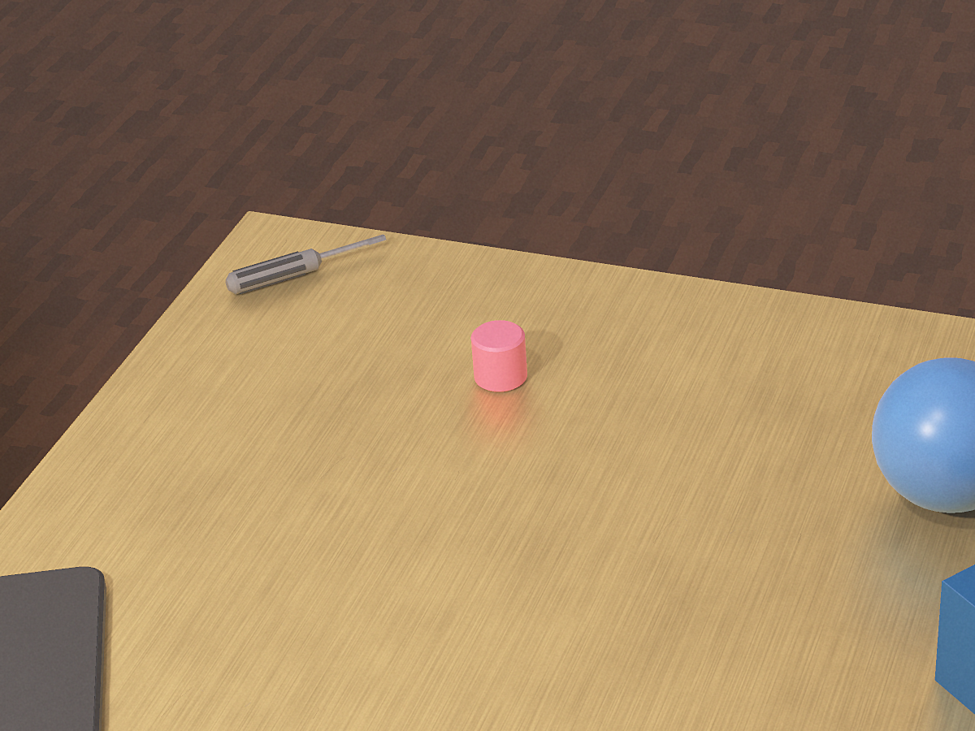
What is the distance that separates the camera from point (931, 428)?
37.37 inches

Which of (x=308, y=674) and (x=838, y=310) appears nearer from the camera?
(x=308, y=674)

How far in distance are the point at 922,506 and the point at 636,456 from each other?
0.134 meters

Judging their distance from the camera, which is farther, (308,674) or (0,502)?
(0,502)

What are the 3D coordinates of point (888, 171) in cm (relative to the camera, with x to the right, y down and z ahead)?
(44.9, -21.7, 255.0)

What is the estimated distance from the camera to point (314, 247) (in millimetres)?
1195

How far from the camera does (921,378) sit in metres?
0.963

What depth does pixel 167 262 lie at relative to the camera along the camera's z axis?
8.170 feet

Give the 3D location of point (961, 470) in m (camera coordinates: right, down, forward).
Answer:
(0.198, 0.044, 0.949)

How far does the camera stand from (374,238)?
1184 mm

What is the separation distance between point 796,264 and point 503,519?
1453mm

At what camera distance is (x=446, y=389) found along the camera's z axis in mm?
1086

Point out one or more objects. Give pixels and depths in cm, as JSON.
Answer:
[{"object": "screwdriver", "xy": [288, 266], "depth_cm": 116.4}, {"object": "ball", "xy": [929, 434], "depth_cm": 94.9}]

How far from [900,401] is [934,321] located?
155 mm

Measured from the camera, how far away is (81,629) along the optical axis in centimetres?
95.0

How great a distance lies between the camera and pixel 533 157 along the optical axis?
2.624 m

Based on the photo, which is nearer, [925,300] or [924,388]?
[924,388]

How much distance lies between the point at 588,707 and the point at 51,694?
21.7 centimetres
